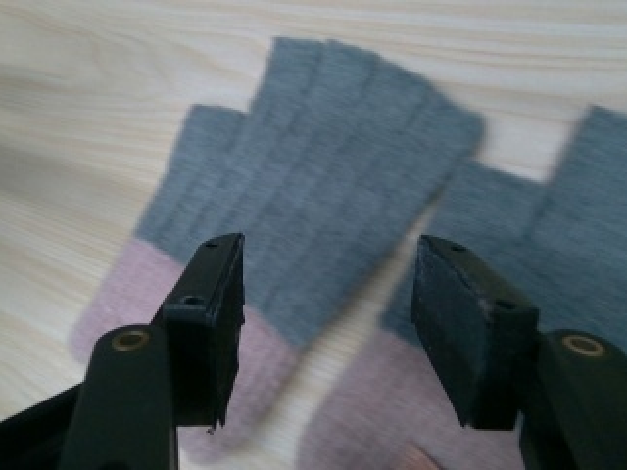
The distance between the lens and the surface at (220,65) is 19.6 cm.
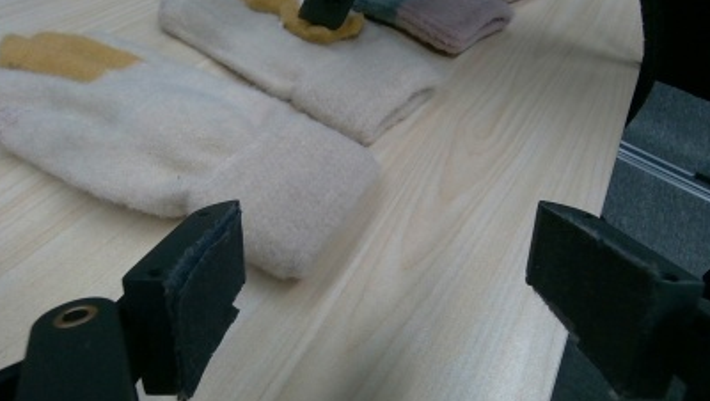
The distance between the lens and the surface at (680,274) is 6.4 cm.
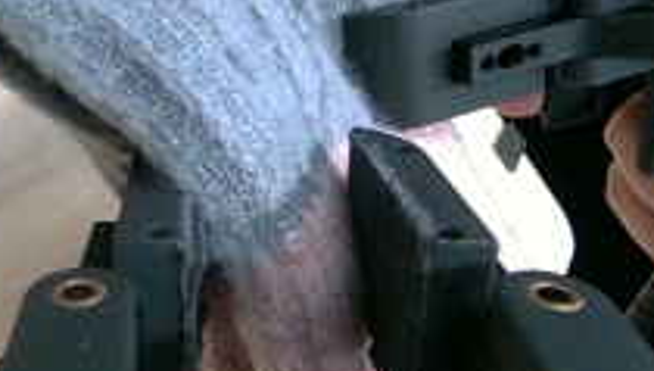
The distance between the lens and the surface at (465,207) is 8.4 cm.
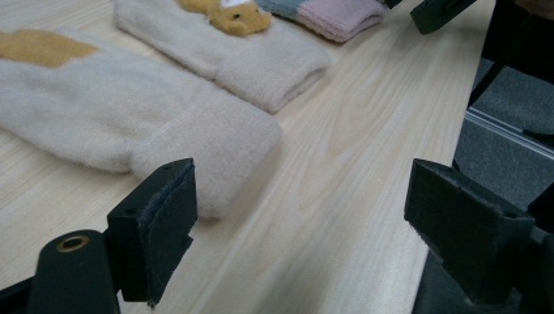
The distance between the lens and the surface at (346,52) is 24.2 cm.
